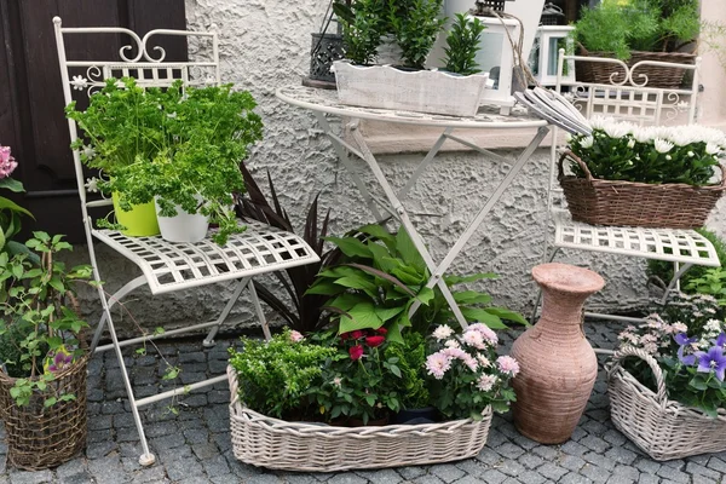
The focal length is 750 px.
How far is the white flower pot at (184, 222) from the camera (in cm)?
241.6
